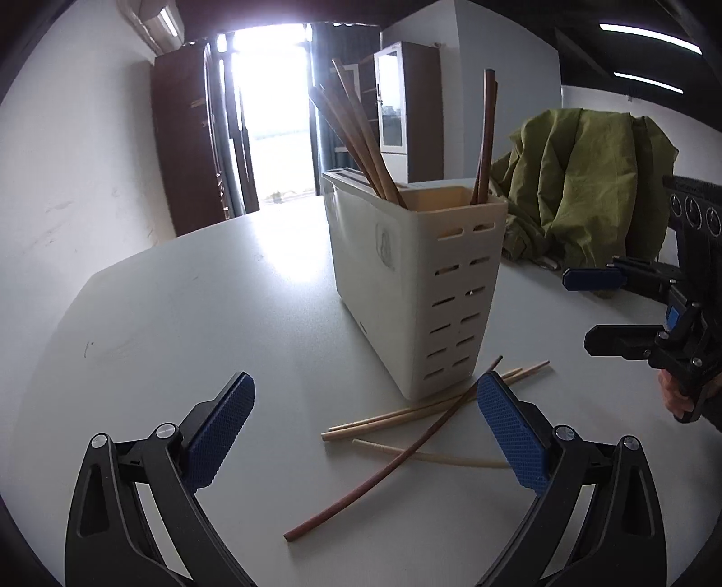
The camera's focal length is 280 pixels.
Report the depth value at the dark loose chopstick. I need it in cm. Answer: 17.7 cm
Depth comparison between point (277, 244) and the white table seen at (180, 316): which is farther? Answer: point (277, 244)
Locate the green jacket with one point. Answer: (582, 190)
Find the cream slotted utensil holder. Give the pixel, then the depth in cm. Answer: (415, 280), 15.8 cm
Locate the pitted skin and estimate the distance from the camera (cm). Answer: not in this picture
